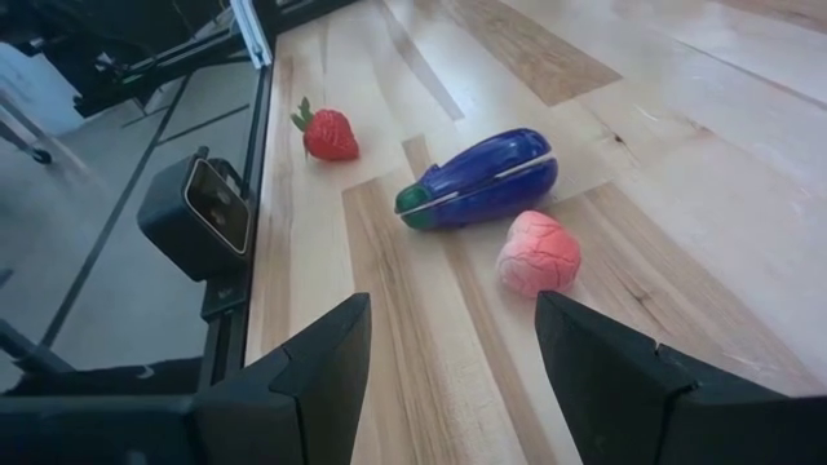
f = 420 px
If the purple eggplant stays put and the strawberry located at <330, 133> is nudged so they touch, which way is the strawberry located at <330, 133> nudged, right or left, as the camera sees it? Answer: right
To carry the strawberry located at <330, 133> over to the purple eggplant, should the arm head toward the right side of the frame? Answer: yes
With a depth crop keeping only points closer than some threshold, which of the purple eggplant or the strawberry located at <330, 133> could be kept while the other is removed? Answer: the purple eggplant
